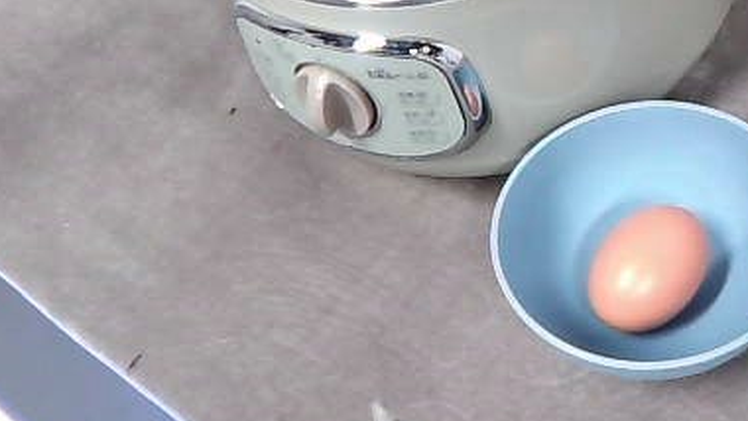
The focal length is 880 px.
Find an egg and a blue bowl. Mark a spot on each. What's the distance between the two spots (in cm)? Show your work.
Egg: at (650, 262), depth ≈ 35.7 cm
Blue bowl: at (624, 158), depth ≈ 38.7 cm
Gap in the image plane ≈ 4.6 cm
Depth gap = 38.7 − 35.7 = 3.0 cm
Total distance = √(gap in the image plane² + depth gap²) = √(4.6² + 3.0²) = 5.5 cm
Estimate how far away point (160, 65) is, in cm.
54.9
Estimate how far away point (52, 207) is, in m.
0.52
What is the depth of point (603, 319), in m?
0.37
